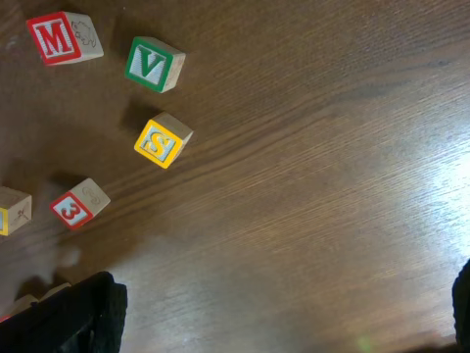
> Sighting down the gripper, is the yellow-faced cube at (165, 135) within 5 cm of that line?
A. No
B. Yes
A
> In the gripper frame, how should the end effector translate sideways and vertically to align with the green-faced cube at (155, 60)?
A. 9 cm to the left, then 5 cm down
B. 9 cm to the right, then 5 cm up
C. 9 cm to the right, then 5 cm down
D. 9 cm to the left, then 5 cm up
D
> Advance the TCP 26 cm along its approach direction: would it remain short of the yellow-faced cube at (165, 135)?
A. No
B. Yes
A
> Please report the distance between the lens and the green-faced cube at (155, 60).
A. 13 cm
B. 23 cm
B
